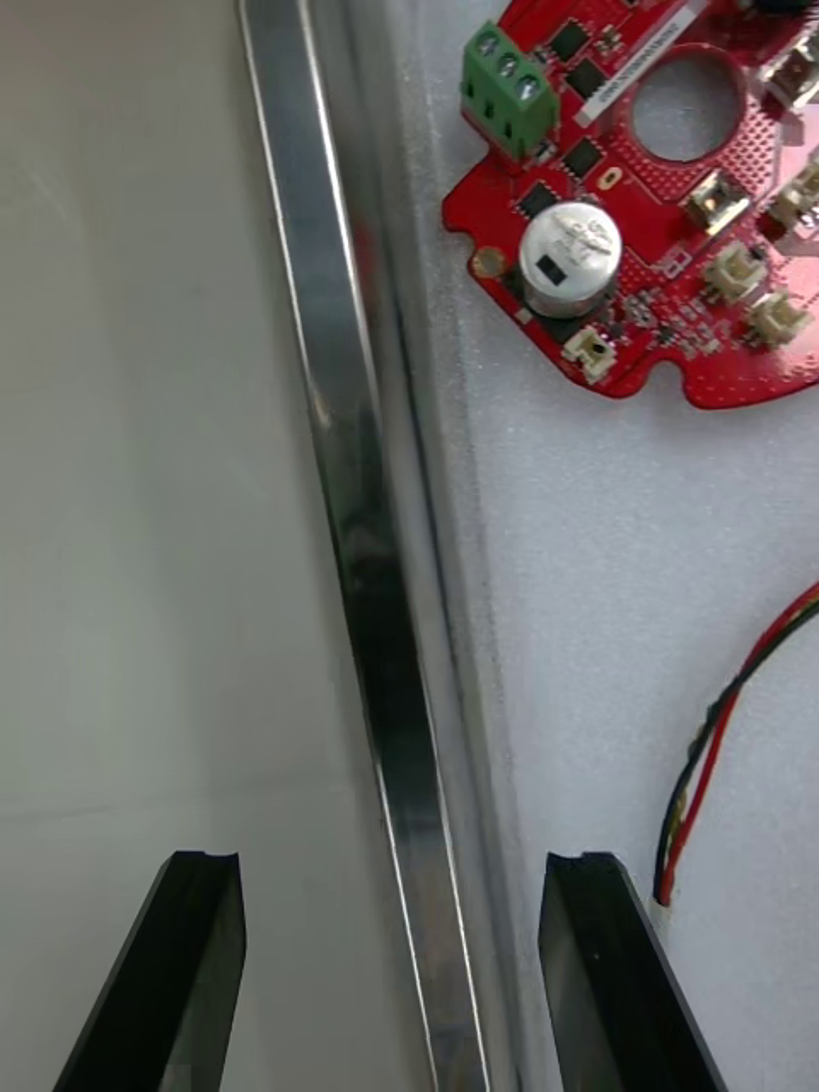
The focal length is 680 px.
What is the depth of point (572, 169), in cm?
12.0
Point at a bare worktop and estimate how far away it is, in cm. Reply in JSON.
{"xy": [154, 427], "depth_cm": 14.1}
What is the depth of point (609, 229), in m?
0.11
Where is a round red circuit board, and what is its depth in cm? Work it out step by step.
Location: (666, 258)
Endpoints: (444, 204), (766, 204)
Apparent size = 766 − 444 = 322 px
Real size ≈ 5.5 cm
Distance = focal length × real size / apparent size = 680 × 5.5 / 322 = 11.6 cm
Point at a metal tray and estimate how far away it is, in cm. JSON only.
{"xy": [350, 512], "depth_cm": 11.4}
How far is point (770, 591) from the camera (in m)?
0.14
